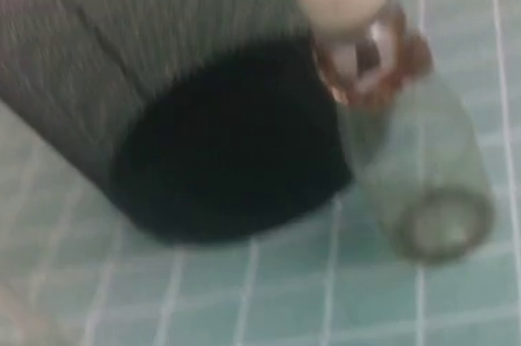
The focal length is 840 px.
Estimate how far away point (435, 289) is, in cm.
42.1
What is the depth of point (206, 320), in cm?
46.3
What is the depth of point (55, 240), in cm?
55.4
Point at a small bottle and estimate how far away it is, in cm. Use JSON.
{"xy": [407, 131], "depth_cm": 36.5}
